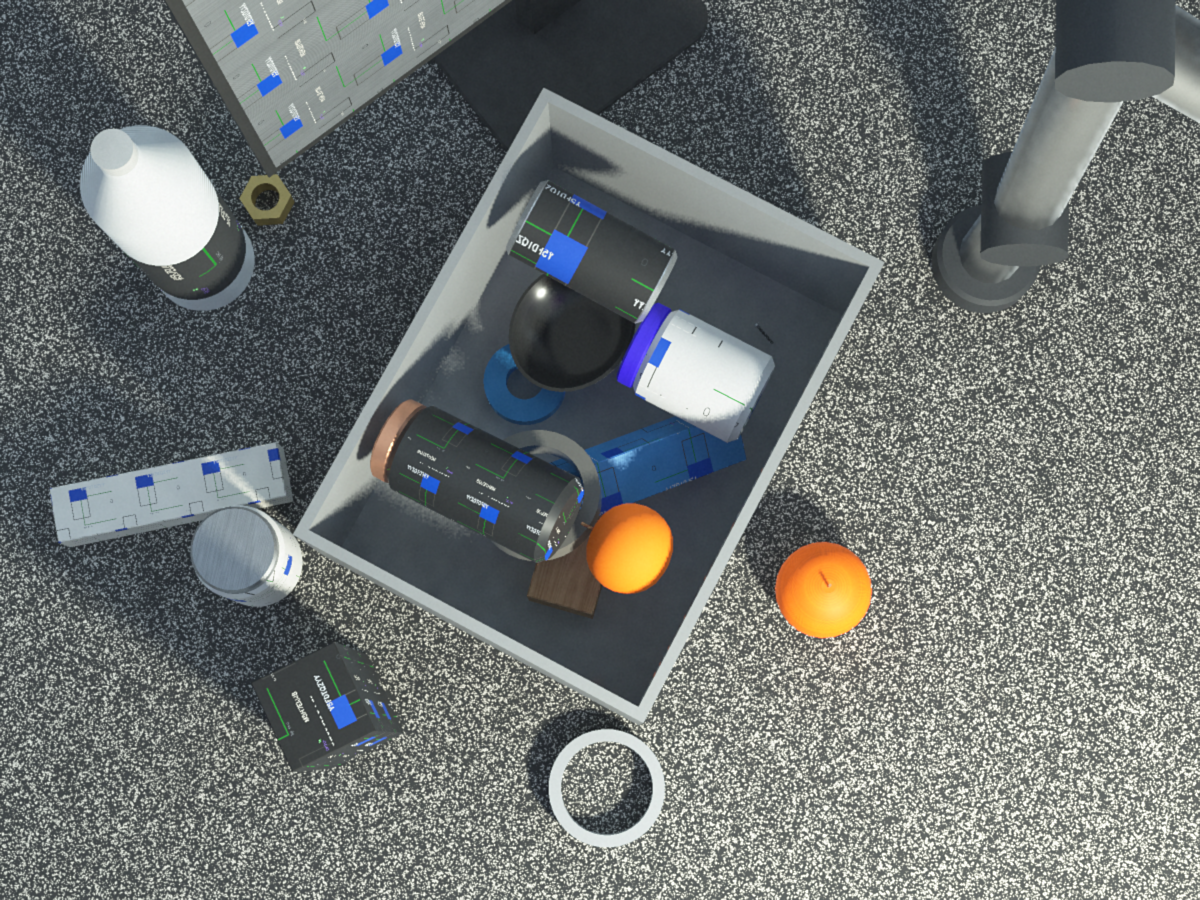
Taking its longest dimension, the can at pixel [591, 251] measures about 0.4 feet.
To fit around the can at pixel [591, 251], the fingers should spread 0.2 feet.
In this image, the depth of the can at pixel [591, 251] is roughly 4.8 feet.
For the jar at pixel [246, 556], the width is 0.2 feet.
